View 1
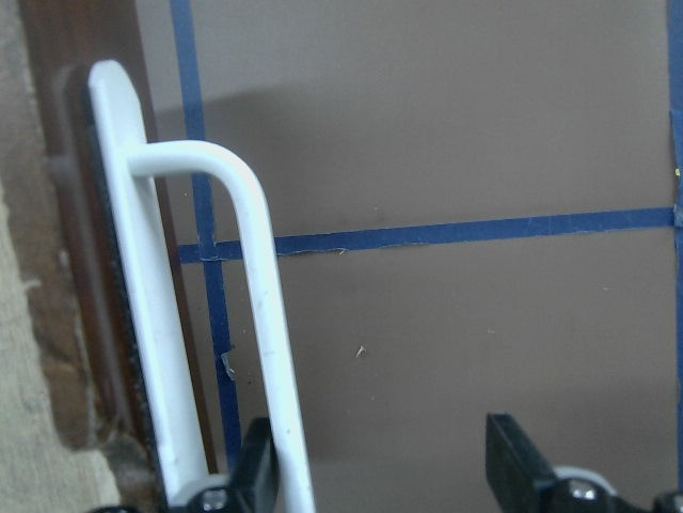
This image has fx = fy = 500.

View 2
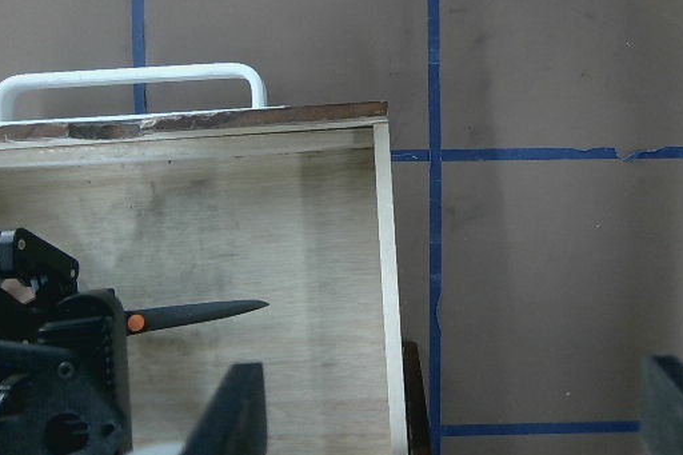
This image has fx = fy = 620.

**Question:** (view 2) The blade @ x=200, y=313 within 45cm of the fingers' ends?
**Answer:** Yep.

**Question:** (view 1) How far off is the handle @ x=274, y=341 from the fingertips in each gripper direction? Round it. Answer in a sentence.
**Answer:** Head 3cm left, 4cm up and 3cm back.

